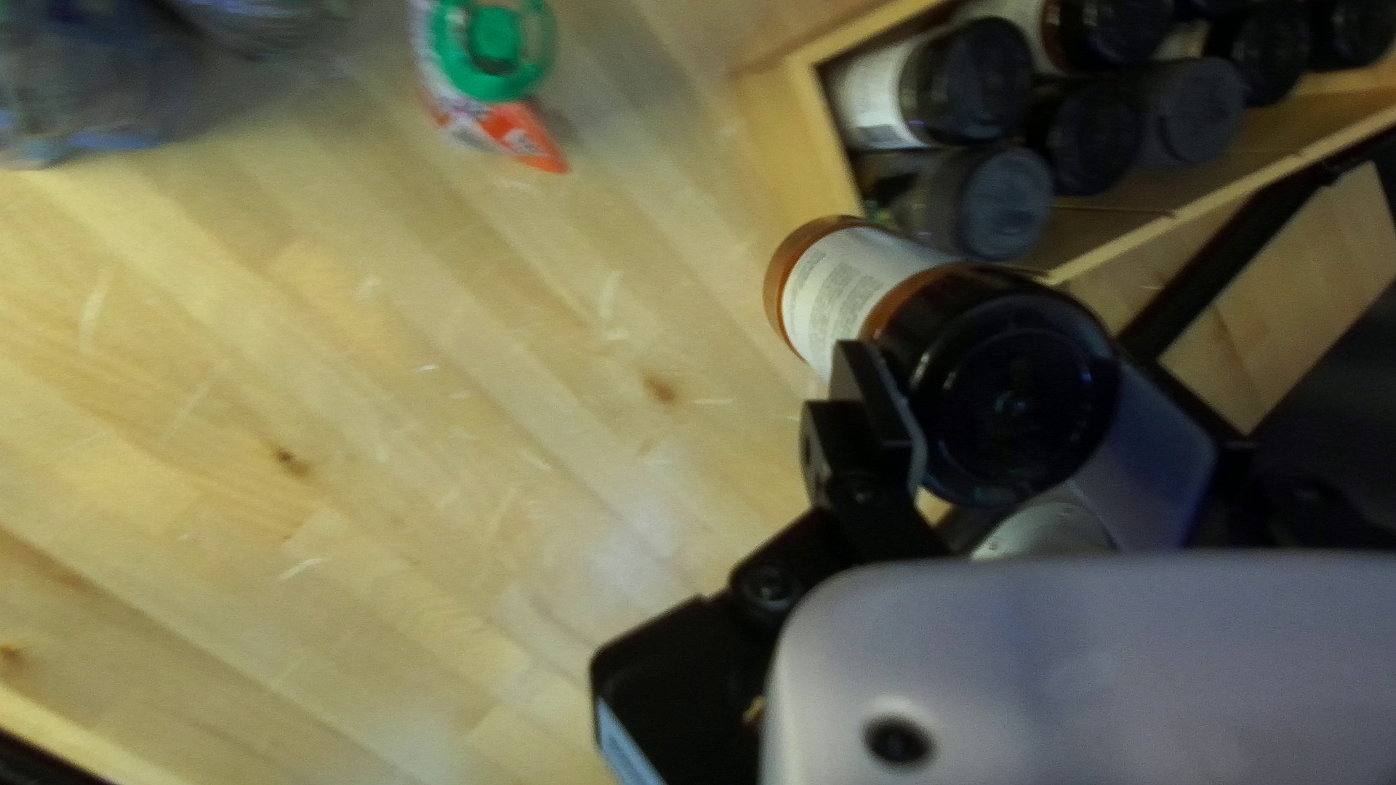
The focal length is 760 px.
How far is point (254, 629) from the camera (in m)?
0.35
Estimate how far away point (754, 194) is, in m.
0.38
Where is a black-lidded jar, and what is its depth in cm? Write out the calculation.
Location: (962, 200)
Endpoints: (872, 209), (1050, 201)
Size in pixels = sqrt((1050 - 872)^2 + (209 - 201)^2) = 178 px
Actual size ≈ 7.0 cm
Distance = focal length * actual size / size in pixels = 760 * 7.0 / 178 = 29.9 cm
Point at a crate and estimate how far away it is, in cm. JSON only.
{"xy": [1340, 107], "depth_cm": 36.8}
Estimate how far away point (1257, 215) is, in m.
0.49
